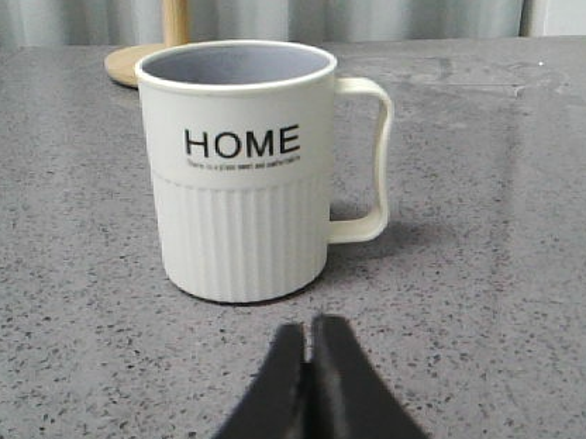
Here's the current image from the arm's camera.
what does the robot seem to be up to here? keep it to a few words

Probably reaching for the mug

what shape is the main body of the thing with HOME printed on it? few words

Roughly cylindrical, slightly tapered

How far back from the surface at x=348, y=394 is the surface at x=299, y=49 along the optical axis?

223 millimeters

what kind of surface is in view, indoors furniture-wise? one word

Countertop

